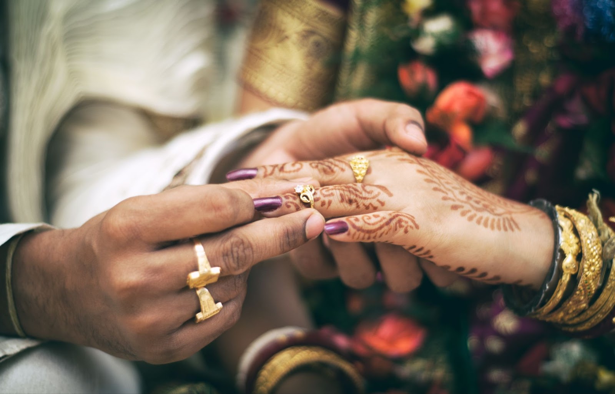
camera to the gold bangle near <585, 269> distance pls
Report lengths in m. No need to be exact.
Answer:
0.27 m or so.
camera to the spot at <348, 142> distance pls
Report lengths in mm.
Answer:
I'd estimate 333 mm.
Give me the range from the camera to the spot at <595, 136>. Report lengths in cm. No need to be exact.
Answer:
I'd say 33 cm.
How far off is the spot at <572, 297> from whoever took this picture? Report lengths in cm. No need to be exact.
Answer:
I'd say 27 cm.
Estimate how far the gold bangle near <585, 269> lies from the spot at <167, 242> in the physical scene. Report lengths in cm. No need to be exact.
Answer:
approx 23 cm
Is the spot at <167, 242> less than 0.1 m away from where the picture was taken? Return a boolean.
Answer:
false
